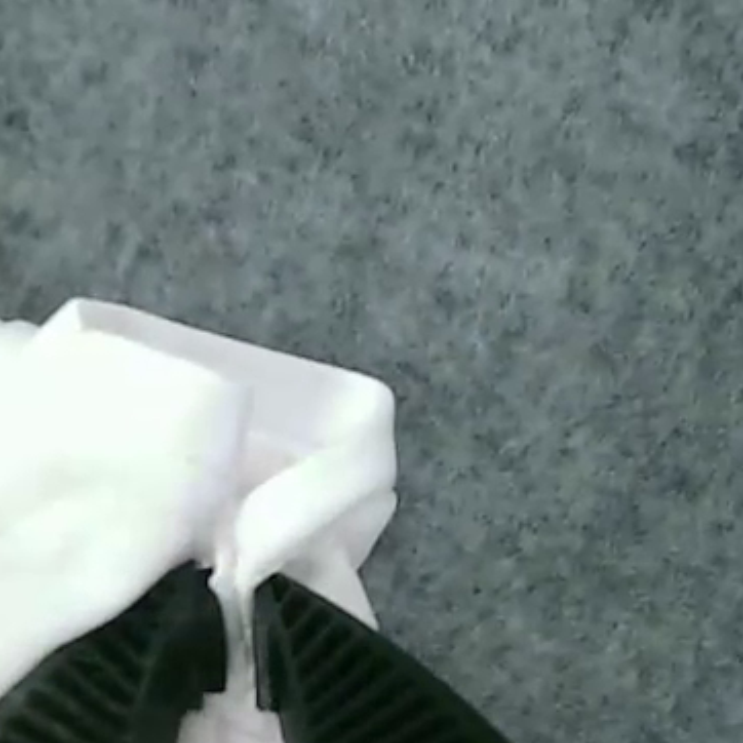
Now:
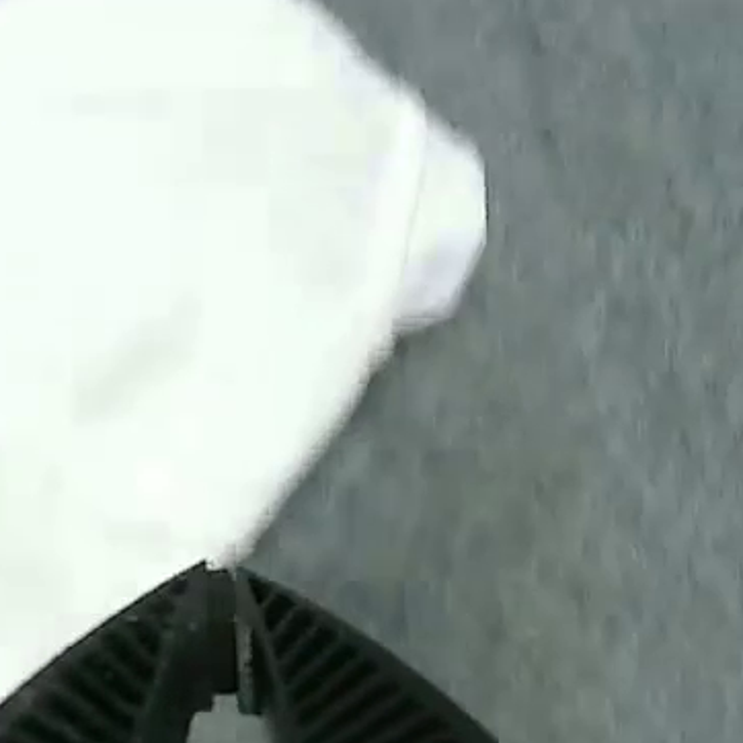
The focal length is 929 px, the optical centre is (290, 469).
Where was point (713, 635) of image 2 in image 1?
out of view
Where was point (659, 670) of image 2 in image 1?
out of view
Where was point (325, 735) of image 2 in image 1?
on the gripper
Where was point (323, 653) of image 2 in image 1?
on the gripper
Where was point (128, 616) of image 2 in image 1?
on the gripper
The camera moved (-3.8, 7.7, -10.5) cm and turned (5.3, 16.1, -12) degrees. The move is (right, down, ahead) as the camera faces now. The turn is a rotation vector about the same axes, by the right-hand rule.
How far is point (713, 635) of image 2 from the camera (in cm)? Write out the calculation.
In image 1: out of view, so can't triangulate
Estimated depth ≈ 32.7 cm
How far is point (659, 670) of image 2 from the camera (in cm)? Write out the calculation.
In image 1: out of view, so can't triangulate
Estimated depth ≈ 31.5 cm
